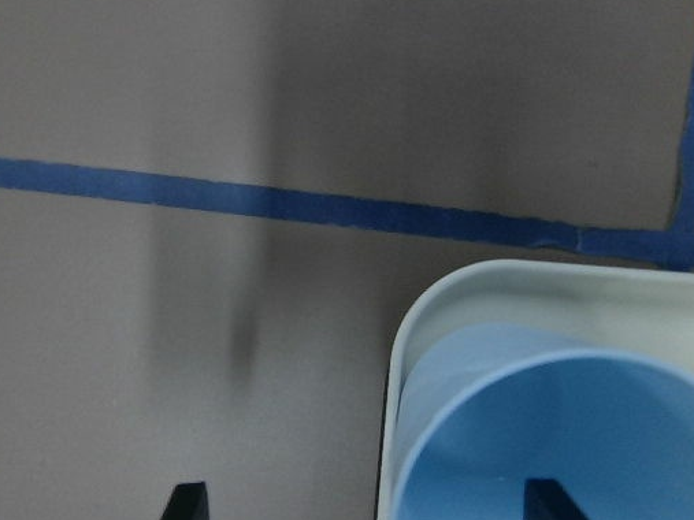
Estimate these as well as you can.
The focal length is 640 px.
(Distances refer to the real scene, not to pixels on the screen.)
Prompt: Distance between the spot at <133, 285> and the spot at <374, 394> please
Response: 88mm

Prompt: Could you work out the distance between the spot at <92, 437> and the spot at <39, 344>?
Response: 37mm

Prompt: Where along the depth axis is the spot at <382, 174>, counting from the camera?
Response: 208mm

